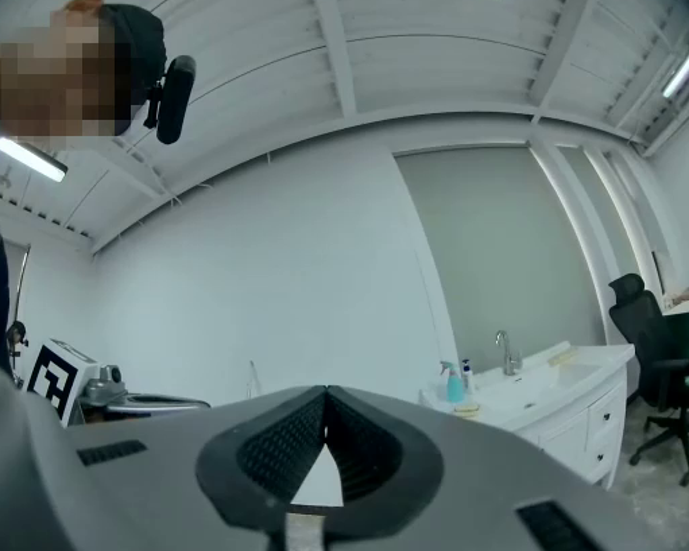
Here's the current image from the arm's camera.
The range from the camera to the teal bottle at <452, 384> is 82.4cm.
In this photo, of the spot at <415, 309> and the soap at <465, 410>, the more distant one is the spot at <415, 309>.
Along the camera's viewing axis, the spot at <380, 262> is 117.9cm out.
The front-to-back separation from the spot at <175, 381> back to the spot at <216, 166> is 27.5cm.
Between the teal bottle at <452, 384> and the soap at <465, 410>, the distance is 19.6cm.
